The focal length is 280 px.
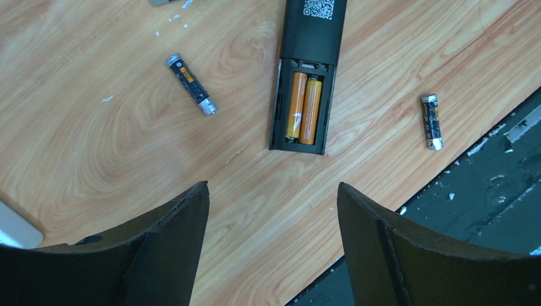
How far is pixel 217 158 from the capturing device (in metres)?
0.192

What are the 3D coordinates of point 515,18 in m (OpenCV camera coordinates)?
(0.183, -0.105, 0.209)

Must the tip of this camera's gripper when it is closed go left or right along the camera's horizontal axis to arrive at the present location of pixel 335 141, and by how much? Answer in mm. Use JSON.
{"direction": "right", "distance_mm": 45}

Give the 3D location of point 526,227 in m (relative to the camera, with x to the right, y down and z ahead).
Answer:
(0.218, 0.062, 0.236)

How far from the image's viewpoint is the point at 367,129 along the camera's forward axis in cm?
20.5

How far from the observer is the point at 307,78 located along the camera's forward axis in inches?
7.20

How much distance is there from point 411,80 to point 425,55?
0.020 m

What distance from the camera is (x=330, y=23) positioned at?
6.83 inches

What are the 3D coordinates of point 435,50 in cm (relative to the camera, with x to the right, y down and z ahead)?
(11.9, -7.9, 20.3)

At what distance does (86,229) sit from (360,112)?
0.209 m

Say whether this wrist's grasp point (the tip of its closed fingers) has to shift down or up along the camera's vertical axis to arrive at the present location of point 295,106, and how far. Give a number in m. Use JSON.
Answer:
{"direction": "up", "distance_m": 0.050}

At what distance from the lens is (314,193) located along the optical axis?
0.679 feet

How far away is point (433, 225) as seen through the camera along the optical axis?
22.5cm

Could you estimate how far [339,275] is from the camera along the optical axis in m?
0.220

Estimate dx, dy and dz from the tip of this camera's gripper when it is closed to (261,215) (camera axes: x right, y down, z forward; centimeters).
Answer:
(-0.9, 2.7, 5.4)

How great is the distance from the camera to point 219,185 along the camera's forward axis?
0.639ft

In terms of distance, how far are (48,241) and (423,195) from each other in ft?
0.903

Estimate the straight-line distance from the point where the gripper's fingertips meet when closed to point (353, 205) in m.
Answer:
0.046

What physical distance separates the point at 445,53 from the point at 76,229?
29.2 cm

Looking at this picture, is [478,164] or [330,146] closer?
[330,146]

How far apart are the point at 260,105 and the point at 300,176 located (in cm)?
5.9

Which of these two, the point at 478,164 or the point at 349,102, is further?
the point at 478,164

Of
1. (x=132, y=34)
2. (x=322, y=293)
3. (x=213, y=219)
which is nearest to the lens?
(x=132, y=34)

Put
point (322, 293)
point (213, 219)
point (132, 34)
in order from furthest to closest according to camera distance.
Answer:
1. point (322, 293)
2. point (213, 219)
3. point (132, 34)

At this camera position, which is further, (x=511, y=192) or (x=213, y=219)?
(x=511, y=192)

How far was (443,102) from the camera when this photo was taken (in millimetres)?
211
